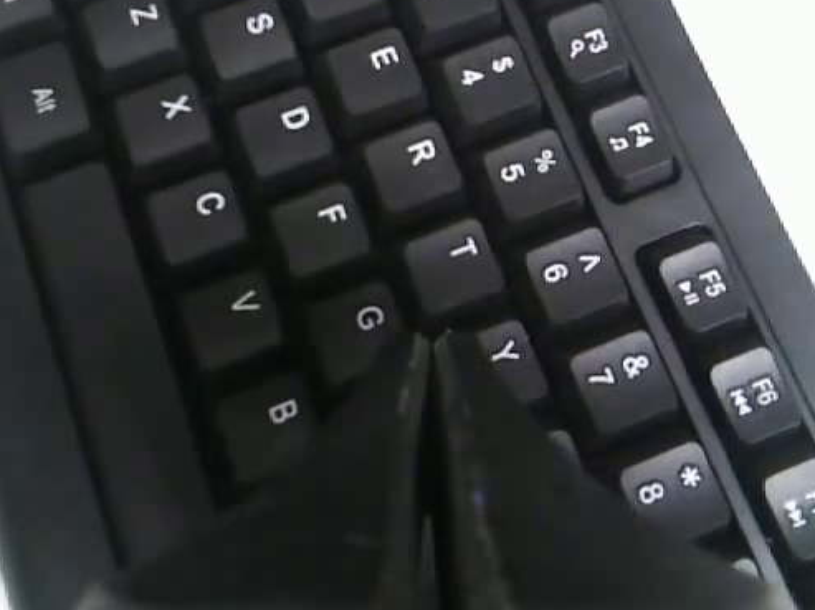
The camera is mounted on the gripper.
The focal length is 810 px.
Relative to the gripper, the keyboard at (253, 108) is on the left.
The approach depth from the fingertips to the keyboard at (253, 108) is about 4 cm.
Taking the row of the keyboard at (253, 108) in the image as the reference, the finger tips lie below it.
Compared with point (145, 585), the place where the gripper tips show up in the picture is higher.
